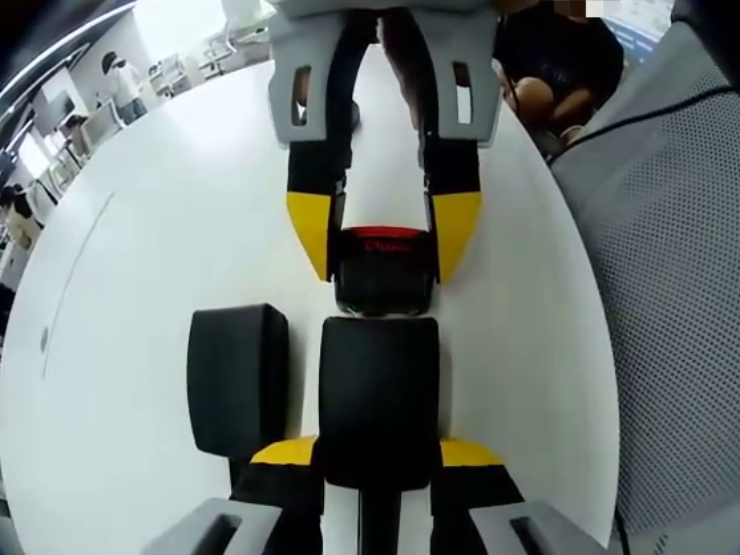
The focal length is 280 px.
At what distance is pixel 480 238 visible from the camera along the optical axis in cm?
17.4

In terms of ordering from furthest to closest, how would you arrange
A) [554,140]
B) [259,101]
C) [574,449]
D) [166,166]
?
[554,140]
[259,101]
[166,166]
[574,449]

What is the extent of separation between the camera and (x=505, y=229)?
0.579 feet

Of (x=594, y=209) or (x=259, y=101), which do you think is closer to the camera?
(x=594, y=209)

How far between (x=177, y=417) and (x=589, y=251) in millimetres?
317

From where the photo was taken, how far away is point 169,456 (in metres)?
0.116

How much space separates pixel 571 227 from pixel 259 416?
9.36 inches

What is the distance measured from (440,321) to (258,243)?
131 millimetres

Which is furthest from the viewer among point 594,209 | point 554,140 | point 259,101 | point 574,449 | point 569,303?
point 554,140

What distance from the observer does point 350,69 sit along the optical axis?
0.342 ft

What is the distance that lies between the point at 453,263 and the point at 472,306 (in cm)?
3.5

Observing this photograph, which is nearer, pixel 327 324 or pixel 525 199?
pixel 327 324

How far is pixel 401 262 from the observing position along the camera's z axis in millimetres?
133

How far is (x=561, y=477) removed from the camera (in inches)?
3.80

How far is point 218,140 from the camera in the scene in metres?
0.280

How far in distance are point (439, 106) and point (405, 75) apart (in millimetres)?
37

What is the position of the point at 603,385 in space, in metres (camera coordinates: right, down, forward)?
(0.142, 0.061, 0.118)

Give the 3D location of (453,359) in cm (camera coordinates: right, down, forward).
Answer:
(4.3, 4.2, 13.7)

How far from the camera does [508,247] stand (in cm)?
16.9

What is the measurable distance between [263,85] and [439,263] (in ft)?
1.474

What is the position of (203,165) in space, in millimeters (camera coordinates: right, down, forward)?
(-180, -127, 253)

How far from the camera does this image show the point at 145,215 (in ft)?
0.748

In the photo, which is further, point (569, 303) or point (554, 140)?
point (554, 140)
